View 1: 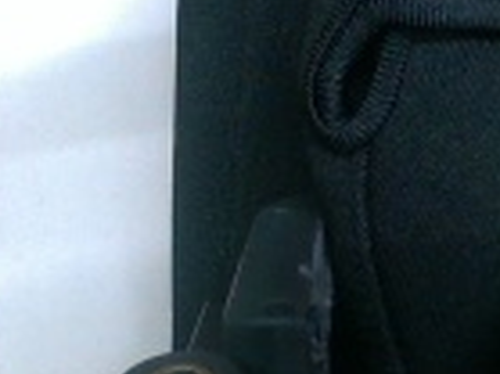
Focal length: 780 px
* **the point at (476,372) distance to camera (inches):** 3.5
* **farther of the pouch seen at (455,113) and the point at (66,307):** point at (66,307)
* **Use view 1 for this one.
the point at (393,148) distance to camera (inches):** 3.4
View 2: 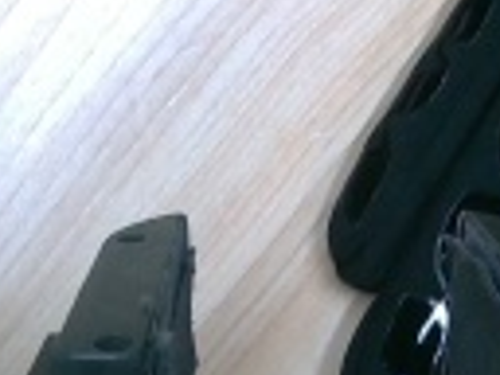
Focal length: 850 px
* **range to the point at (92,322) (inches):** 3.3
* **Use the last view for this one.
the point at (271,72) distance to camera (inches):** 6.9
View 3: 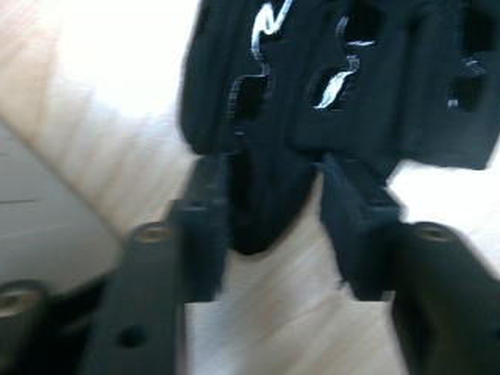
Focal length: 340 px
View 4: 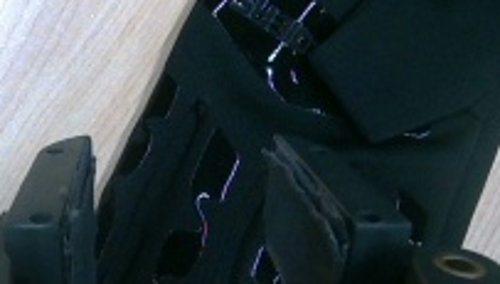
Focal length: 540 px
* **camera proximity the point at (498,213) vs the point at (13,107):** point at (13,107)
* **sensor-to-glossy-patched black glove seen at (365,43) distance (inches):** 6.2
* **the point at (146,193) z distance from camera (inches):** 5.4
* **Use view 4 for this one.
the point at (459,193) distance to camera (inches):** 6.4
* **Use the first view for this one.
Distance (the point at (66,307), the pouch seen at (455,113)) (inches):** 3.5
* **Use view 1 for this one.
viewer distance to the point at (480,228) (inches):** 3.5
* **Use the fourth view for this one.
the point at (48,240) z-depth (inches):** 2.9
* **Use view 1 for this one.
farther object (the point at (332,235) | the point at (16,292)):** point at (16,292)
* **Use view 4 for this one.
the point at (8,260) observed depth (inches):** 2.8
